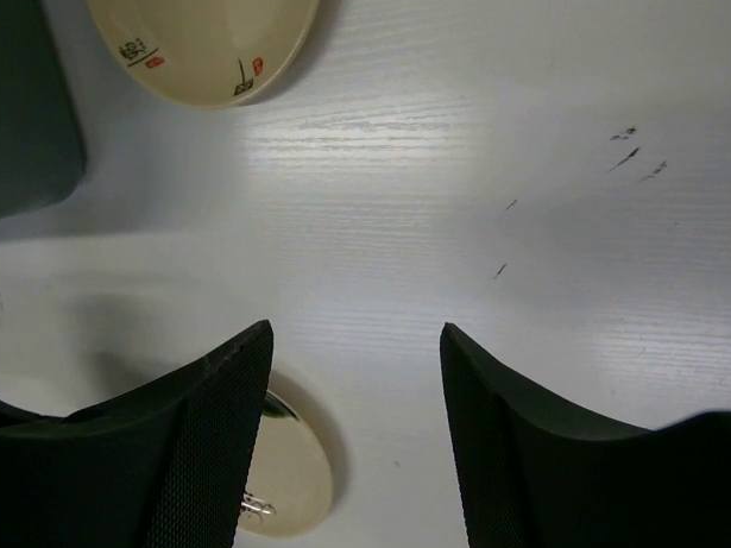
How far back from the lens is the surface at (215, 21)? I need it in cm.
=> 25.4 cm or so.
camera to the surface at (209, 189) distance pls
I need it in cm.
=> Roughly 29.8 cm.
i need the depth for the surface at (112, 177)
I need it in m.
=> The camera is 0.321 m from the surface at (112, 177).
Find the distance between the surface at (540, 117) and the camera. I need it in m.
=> 0.220 m, roughly.
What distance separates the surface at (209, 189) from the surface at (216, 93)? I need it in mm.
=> Looks like 62 mm.
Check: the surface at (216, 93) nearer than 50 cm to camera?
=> Yes.
